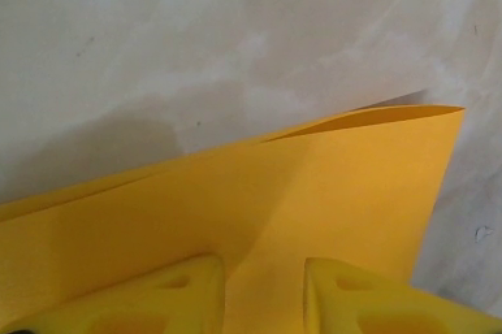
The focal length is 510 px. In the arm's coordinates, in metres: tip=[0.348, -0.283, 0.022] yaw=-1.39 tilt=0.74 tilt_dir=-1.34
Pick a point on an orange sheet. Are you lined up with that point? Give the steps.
Orange sheet: at (342, 187)
Spot straight below the gripper: (253, 274)
Error right in the picture: about 0.022 m
Error up in the picture: about 0.009 m
Picture right, in the arm's axes = (cos(yaw), sin(yaw)) = (cos(-1.39), sin(-1.39)) = (0.180, -0.984)
Picture up, in the arm's axes = (-sin(yaw), cos(yaw)) = (0.984, 0.180)
Move = error right * picture right + error up * picture up = 0.022 * (0.180, -0.984) + 0.009 * (0.984, 0.180) = (0.013, -0.020) m
New position = tip + move = (0.348, -0.283) + (0.013, -0.020) = (0.361, -0.303) m
Length of the move = sqrt(0.013^2 + (-0.020)^2) = 0.024 m
Lined up (within 0.02 m)? 0.024 >= 0.02, so no
